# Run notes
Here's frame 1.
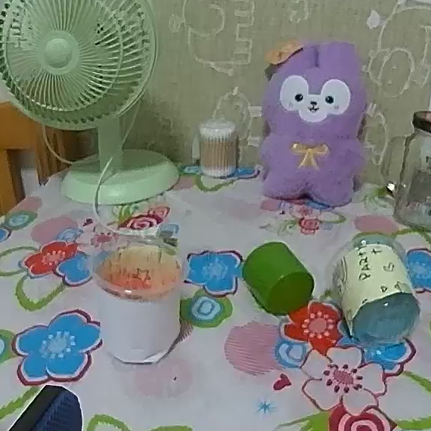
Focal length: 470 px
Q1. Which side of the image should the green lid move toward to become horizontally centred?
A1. Left

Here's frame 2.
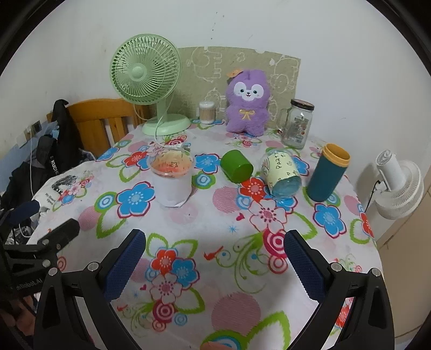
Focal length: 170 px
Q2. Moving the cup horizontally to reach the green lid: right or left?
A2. Left

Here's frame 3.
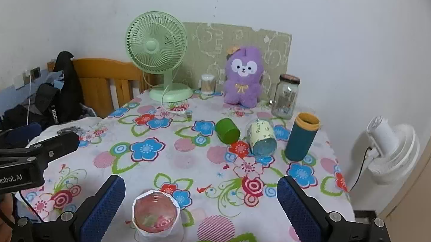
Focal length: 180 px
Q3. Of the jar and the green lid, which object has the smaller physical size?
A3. The green lid

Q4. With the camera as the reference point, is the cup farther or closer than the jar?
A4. Closer

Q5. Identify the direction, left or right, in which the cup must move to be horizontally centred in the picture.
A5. Left

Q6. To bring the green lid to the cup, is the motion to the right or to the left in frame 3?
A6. Right

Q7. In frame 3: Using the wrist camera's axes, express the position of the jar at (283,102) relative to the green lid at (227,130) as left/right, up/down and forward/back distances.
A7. 205 millimeters to the right, 85 millimeters up and 121 millimeters forward

